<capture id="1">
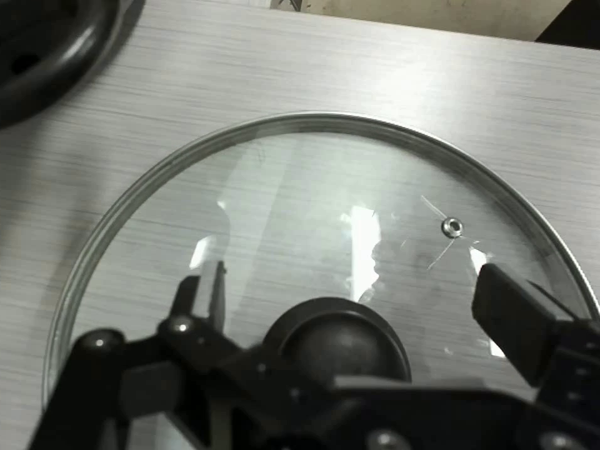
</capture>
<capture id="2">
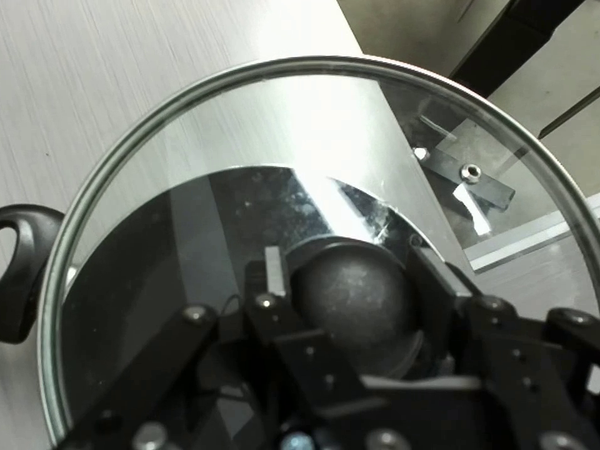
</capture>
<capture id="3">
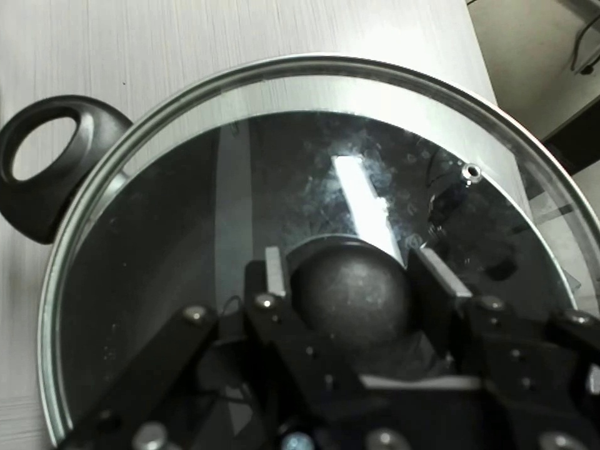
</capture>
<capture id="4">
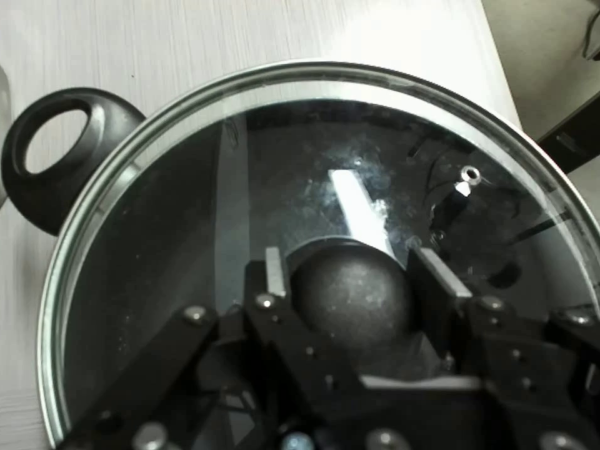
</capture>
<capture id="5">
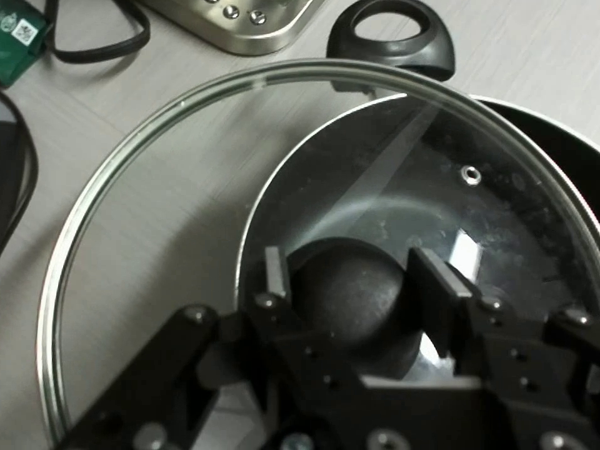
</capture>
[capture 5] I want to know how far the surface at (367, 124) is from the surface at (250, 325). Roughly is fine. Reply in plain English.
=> 15 cm
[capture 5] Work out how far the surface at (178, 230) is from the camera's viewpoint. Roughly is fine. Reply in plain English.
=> That's 35 cm.
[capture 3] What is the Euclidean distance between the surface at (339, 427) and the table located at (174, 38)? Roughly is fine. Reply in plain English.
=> I'd say 38 cm.
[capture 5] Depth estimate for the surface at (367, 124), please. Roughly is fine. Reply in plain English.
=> It's about 23 cm away.
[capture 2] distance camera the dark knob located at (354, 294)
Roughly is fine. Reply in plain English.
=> It's roughly 16 cm from the lens.
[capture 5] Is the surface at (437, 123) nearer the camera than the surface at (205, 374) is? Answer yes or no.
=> no
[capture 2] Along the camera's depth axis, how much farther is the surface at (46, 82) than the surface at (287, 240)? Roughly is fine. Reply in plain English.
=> Depth difference is 18 cm.
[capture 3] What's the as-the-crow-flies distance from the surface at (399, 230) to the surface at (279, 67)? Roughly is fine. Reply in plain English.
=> roughly 10 cm
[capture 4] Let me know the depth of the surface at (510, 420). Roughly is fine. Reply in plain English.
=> I'd say 8 cm.
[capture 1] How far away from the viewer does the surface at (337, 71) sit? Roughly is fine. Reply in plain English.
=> Somewhere near 26 cm.
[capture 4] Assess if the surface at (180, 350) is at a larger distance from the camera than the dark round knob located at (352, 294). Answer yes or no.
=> no
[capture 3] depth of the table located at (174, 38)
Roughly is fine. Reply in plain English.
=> Somewhere near 38 cm.
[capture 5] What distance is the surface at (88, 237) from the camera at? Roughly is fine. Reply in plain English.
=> Around 34 cm.
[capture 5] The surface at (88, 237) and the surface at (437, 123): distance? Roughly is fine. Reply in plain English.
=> That's roughly 26 cm.
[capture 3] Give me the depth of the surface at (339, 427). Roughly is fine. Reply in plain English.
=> 8 cm.
